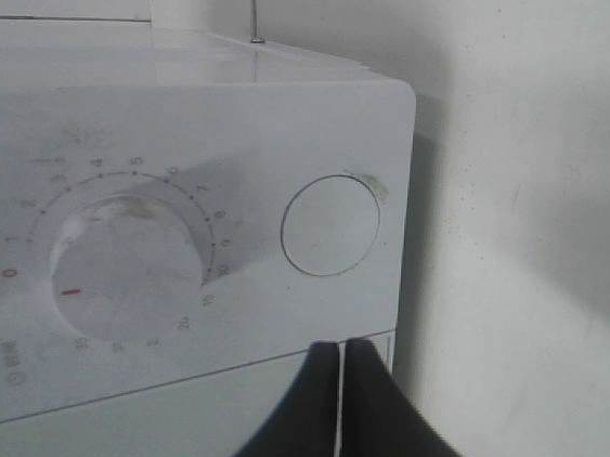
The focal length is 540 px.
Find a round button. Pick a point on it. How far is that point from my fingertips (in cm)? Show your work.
Where the fingertips would meet: at (338, 379), depth ≈ 12.0 cm
Round button: at (332, 226), depth ≈ 17.7 cm
Ahead = object depth − fingertip depth = 17.7 − 12.0 = 5.7 cm
Right of the fingertips ≈ -0.2 cm
Down from the fingertips ≈ -3.5 cm
Straight-line distance = √(ahead² + right² + down²) = √(5.7² + (-0.2)² + (-3.5)²) = 6.7 cm
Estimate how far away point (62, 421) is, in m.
0.16
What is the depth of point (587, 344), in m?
0.14
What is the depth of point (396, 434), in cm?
8.0
